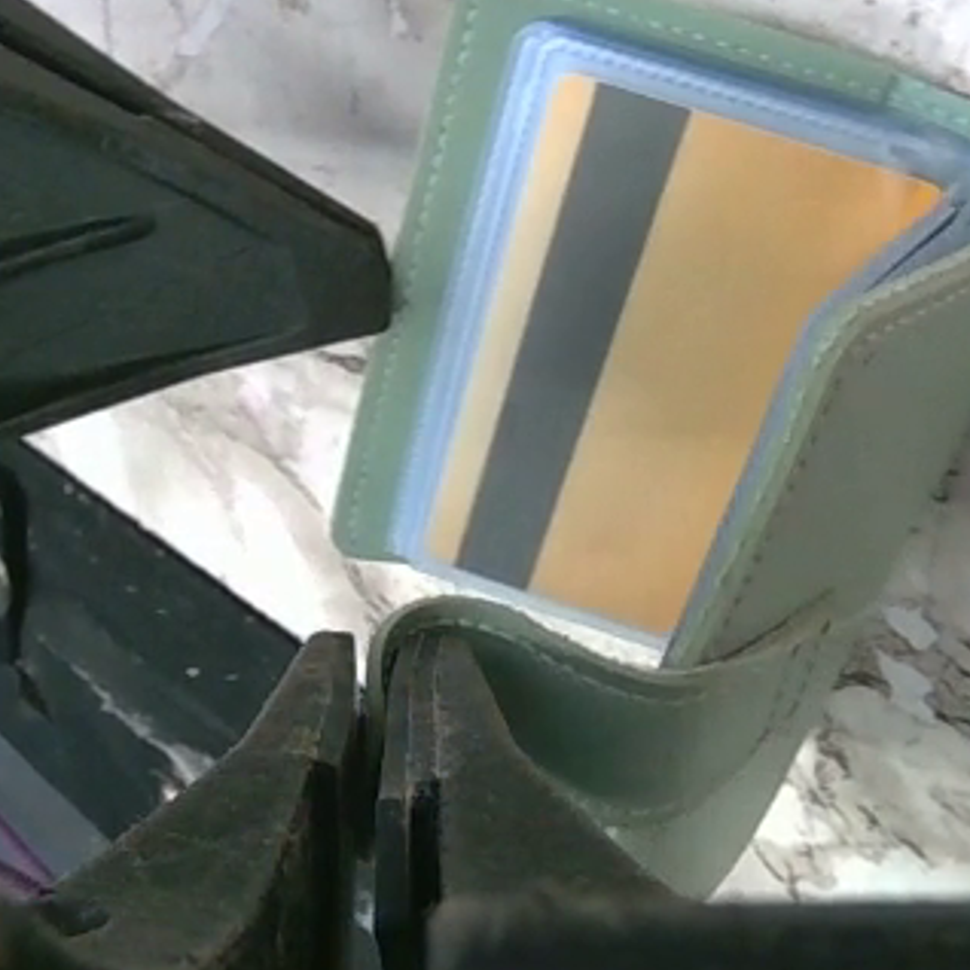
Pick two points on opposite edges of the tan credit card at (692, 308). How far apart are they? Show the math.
Physical size ≈ 7.6 cm
Edges: (596, 618), (749, 126)
Size in pixels = √((749 − 596)² + (618 − 126)²) = 515 px
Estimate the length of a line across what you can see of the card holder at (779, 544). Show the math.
Physical size ≈ 8.1 cm
Edges: (400, 281), (904, 530)
Size in pixels = √((904 − 400)² + (530 − 281)²) = 562 px
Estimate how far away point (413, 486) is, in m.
0.21
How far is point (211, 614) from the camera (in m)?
0.35
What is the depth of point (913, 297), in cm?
13.6
